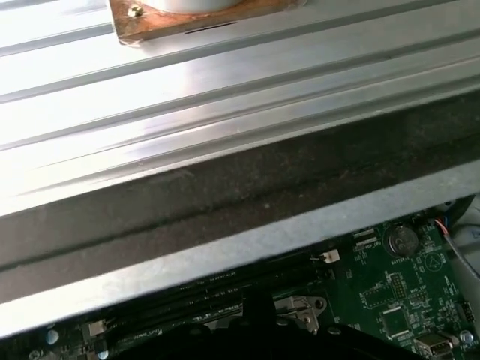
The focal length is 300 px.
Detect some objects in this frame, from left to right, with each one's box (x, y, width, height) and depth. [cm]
1. white cylindrical object: [46, 329, 13, 16]; 17.3 cm
2. wooden block: [109, 0, 195, 44]; 23.3 cm
3. green circuit board: [320, 224, 158, 136]; 19.5 cm

